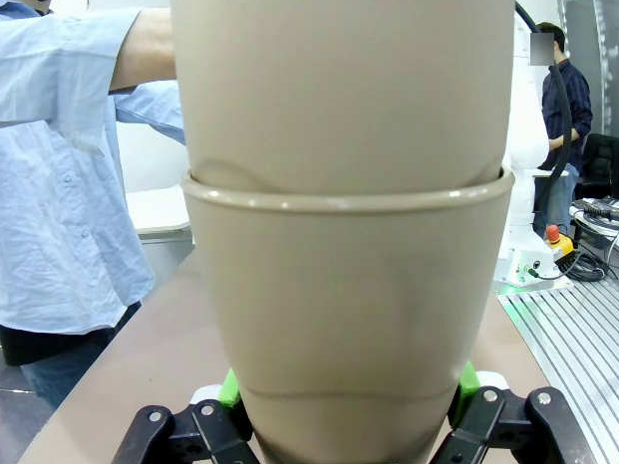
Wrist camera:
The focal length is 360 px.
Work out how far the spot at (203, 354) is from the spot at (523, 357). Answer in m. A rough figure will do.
0.42 metres
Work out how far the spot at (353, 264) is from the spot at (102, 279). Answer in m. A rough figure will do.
0.61 metres
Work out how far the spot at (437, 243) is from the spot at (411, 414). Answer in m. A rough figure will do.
0.05 metres
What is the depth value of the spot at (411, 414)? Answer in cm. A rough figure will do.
8 centimetres
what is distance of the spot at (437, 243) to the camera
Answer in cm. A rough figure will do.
6 centimetres
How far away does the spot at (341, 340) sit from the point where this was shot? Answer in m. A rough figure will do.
0.07 metres
